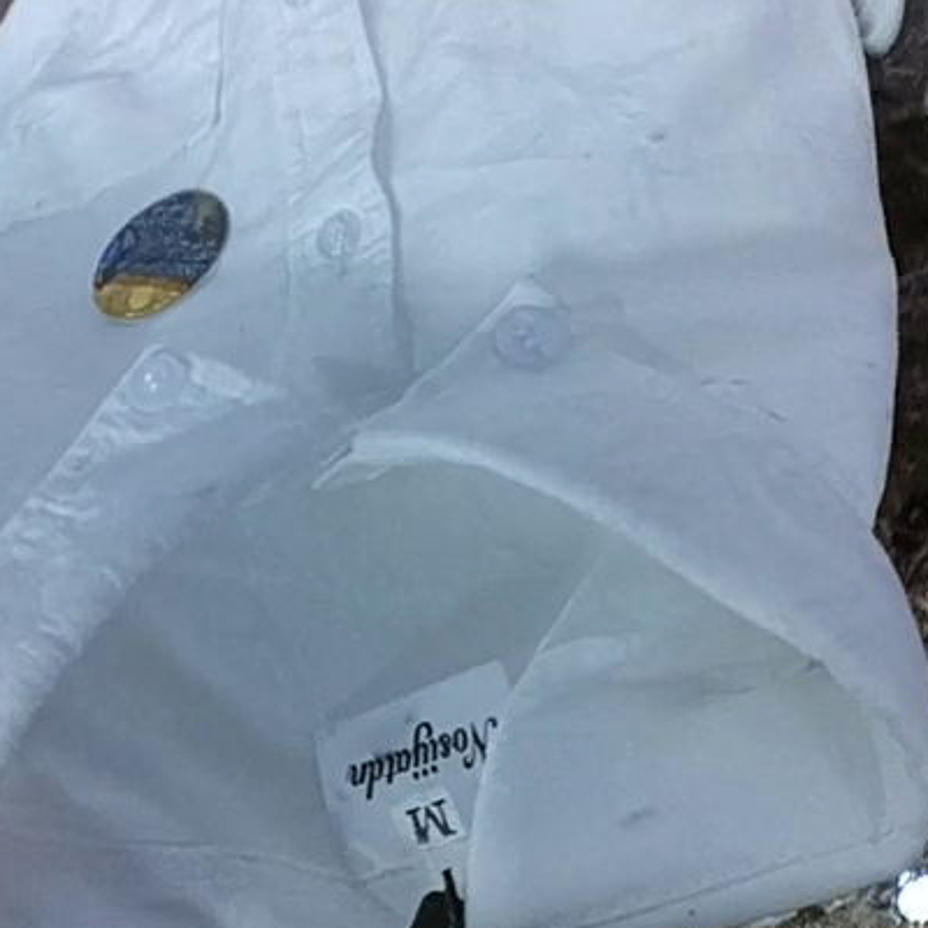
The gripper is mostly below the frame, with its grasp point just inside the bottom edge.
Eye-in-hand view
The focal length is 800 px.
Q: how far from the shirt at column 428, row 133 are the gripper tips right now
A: 19.4 cm
